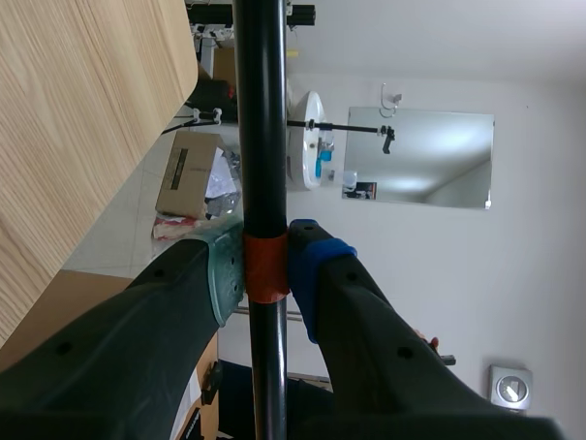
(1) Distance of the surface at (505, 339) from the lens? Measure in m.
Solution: 2.33 meters
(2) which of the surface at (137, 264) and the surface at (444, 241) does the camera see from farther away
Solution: the surface at (444, 241)
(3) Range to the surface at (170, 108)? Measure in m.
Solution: 0.53 meters
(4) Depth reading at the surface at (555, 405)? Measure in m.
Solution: 2.26 meters
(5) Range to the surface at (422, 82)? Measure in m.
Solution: 2.45 meters
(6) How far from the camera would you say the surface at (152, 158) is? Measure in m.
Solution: 1.92 meters
